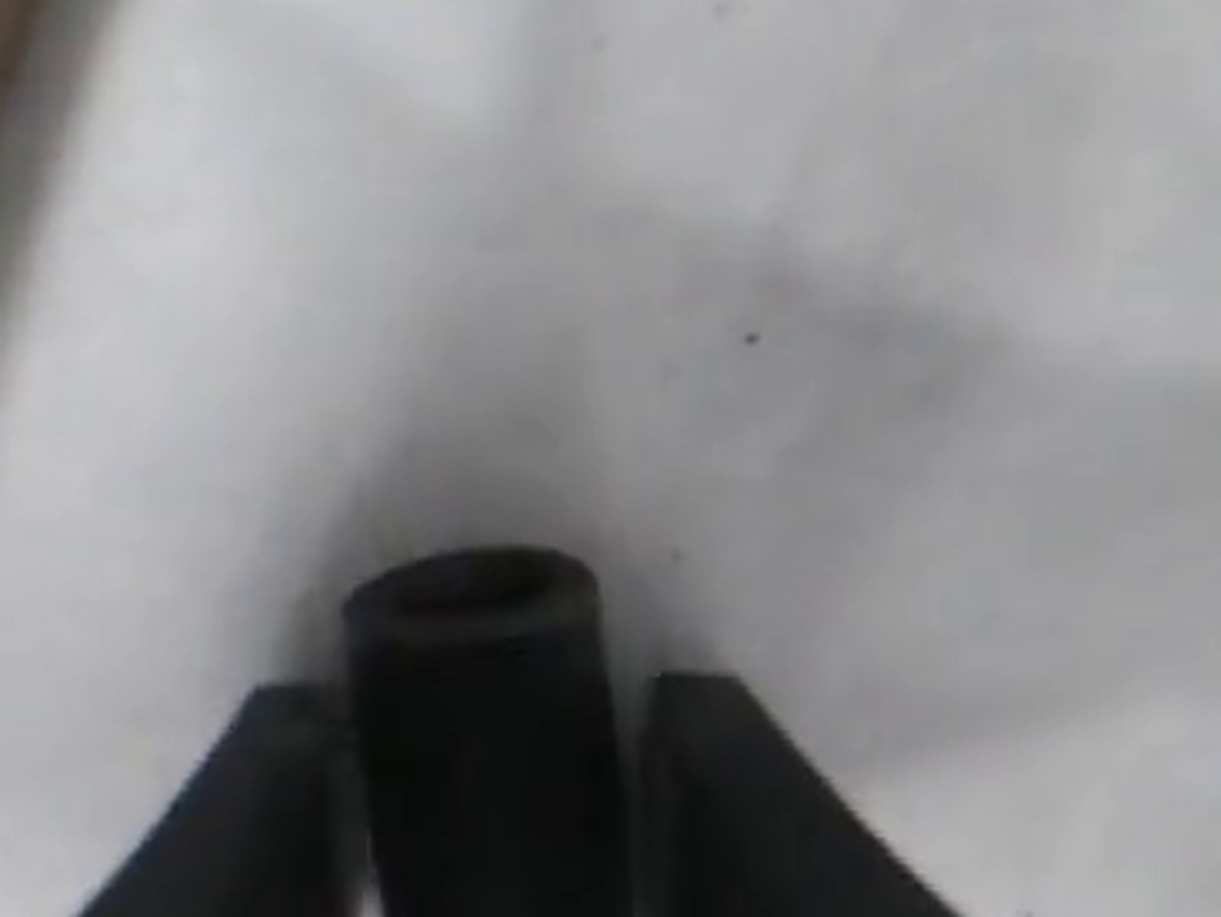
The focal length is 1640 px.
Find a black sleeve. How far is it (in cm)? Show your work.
Position in the image: (475, 848)
Edge pixels: (369, 848), (624, 813)
Apparent size = sqrt((624 - 369)^2 + (848 - 813)^2) = 257 px
Actual size: about 1.7 cm
Distance = focal length * actual size / apparent size = 1640 * 1.7 / 257 = 10.8 cm
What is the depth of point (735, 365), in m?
0.12
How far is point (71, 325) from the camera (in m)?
0.12
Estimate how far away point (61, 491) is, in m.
0.12
